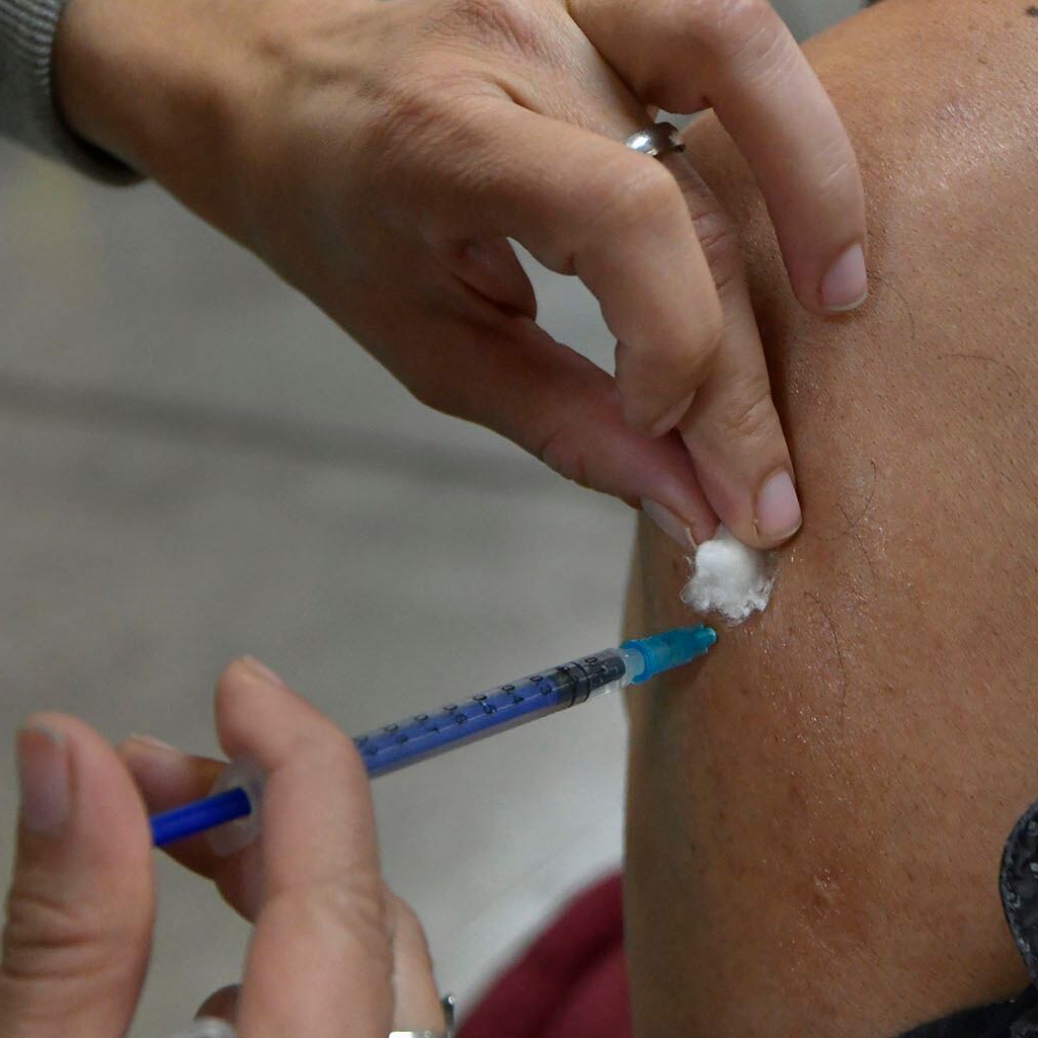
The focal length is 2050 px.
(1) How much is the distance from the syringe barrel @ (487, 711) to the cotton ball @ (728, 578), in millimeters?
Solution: 47
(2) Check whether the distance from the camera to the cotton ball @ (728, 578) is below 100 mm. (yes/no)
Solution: no
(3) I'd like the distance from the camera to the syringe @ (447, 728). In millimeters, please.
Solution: 341
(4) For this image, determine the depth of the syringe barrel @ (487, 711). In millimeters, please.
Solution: 349
